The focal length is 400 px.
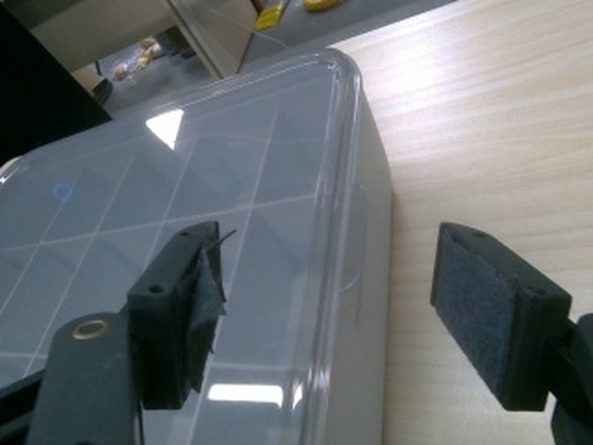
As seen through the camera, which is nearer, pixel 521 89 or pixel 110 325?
pixel 110 325

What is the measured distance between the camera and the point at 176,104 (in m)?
0.282

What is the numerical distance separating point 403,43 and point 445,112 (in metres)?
0.096

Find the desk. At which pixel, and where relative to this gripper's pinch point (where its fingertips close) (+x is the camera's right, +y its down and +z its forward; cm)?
(549, 139), offset (13.4, -5.2, 11.3)

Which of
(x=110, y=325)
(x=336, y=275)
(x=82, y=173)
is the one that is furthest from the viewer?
(x=82, y=173)

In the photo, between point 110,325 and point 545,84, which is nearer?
point 110,325

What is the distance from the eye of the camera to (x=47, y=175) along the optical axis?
1.060 ft

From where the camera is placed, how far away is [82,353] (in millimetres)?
60

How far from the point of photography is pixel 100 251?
9.91 inches

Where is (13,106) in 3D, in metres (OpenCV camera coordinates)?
(-0.906, -0.371, 1.266)

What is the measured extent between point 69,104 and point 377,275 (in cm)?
144.0

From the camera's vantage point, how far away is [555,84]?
245 millimetres

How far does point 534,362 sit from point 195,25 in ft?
6.153

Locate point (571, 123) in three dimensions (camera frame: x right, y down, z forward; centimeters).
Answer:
(15.3, -5.5, 22.5)

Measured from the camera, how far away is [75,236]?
270mm

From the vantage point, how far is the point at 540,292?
0.069 metres

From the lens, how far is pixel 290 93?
24.0 cm

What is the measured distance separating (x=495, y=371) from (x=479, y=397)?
0.373 ft
